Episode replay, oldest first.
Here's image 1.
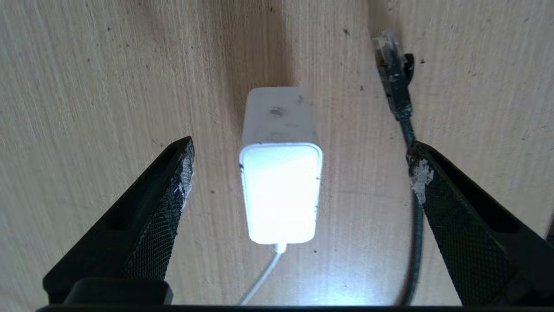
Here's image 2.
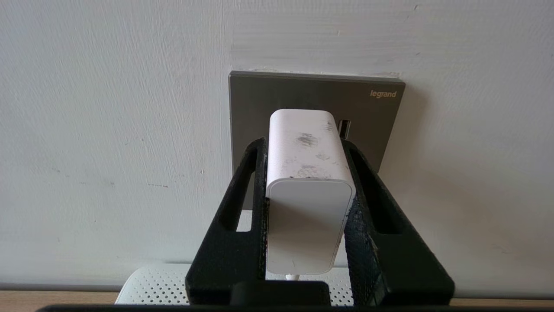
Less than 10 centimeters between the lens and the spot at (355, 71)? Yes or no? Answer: No
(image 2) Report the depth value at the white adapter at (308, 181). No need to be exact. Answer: It's roughly 9 centimeters from the lens.
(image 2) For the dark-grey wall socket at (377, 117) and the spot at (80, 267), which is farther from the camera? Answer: The spot at (80, 267) sits farther back.
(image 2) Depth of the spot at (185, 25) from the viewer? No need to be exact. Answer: Estimated at 12 centimeters.
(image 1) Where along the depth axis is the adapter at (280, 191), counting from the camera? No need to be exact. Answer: The adapter at (280, 191) sits about 10 centimeters away.
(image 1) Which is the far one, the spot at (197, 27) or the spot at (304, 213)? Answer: The spot at (197, 27), I'd say.
